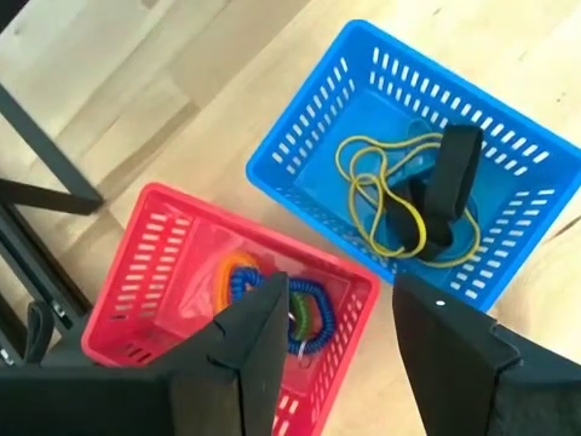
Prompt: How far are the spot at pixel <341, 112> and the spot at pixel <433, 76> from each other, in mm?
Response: 73 mm

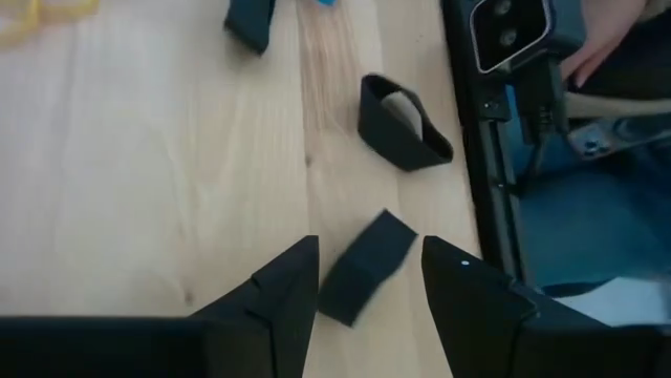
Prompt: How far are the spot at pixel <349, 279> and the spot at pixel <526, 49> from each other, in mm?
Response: 141 mm

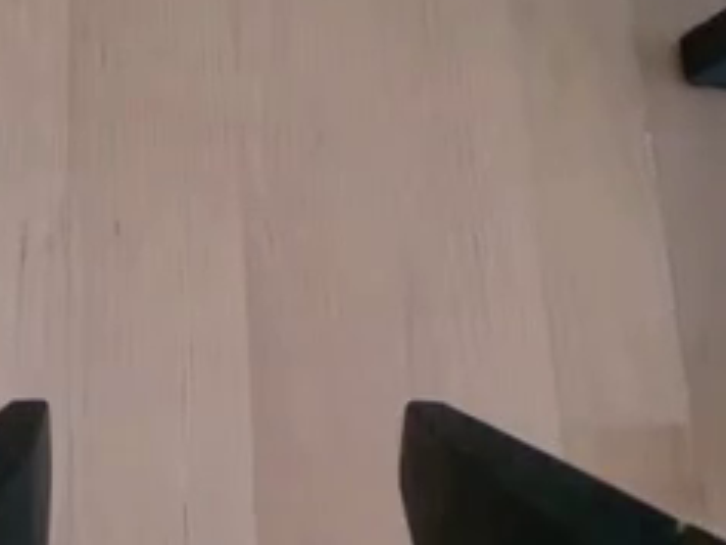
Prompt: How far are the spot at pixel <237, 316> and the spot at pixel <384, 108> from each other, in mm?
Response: 79 mm

